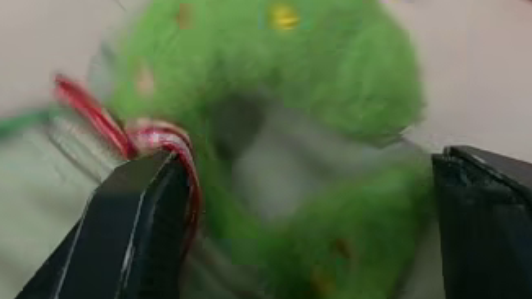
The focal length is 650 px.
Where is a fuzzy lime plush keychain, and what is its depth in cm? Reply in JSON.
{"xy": [266, 25], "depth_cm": 10.9}
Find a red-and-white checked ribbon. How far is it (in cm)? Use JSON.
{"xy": [144, 136], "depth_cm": 11.0}
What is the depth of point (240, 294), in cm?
9.9
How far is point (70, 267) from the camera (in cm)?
6.9
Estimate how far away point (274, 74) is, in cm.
11.1
